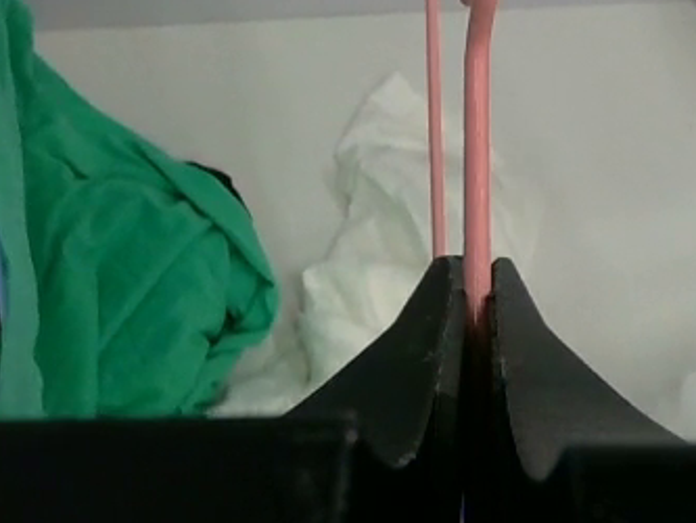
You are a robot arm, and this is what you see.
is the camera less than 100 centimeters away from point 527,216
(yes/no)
yes
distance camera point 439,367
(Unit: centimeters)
Maybe 9.5 centimeters.
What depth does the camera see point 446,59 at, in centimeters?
76.5 centimeters from the camera.
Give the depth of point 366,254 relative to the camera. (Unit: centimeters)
It's 64.7 centimeters away.
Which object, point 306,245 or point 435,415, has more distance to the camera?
Point 306,245, I'd say.
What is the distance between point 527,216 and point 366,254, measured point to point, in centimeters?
Roughly 15.2 centimeters in a straight line.
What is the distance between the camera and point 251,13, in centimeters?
Point 251,13 sits about 73.4 centimeters away.
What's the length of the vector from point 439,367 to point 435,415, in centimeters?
About 1.5 centimeters.
